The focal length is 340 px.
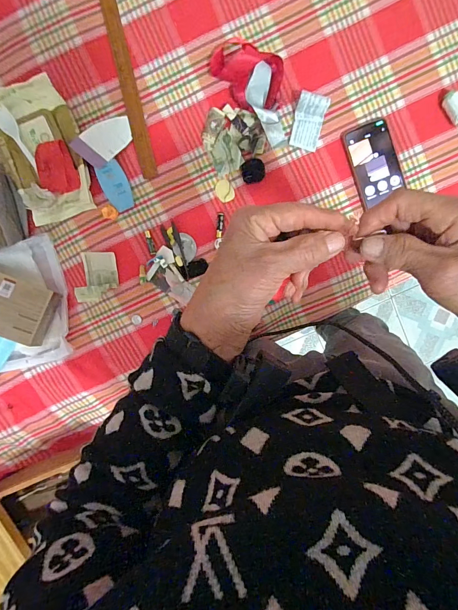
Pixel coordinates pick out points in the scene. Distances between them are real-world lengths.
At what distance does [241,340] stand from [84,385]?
479 mm

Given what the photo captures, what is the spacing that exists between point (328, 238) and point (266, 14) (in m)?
0.534

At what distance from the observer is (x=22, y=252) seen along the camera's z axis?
1.961 ft

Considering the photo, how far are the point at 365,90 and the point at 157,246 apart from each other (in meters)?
0.443

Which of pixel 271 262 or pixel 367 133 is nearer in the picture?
pixel 271 262

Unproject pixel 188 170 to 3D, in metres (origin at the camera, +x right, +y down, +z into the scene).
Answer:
(-0.069, -0.235, 0.599)

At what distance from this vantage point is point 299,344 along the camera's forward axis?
1.256 meters

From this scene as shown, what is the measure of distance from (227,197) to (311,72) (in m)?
0.250

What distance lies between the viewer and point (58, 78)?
580mm

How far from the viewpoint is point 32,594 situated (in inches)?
8.56

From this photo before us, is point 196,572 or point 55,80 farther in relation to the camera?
point 55,80

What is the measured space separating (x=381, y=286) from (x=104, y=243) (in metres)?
0.488

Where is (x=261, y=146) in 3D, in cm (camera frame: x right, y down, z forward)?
(5.7, -27.2, 58.4)

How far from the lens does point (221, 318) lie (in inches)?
10.33

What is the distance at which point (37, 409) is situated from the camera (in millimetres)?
664

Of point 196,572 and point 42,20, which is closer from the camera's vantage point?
point 196,572

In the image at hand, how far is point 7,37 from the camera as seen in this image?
0.587 m

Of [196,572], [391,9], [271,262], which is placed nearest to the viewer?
[196,572]

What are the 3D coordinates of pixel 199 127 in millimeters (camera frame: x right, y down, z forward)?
(-49, -306, 590)

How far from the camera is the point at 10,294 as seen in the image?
1.926 ft

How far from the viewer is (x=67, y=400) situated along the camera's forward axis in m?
0.651

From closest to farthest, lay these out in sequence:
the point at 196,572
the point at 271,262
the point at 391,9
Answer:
the point at 196,572, the point at 271,262, the point at 391,9

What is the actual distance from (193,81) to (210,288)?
0.489m
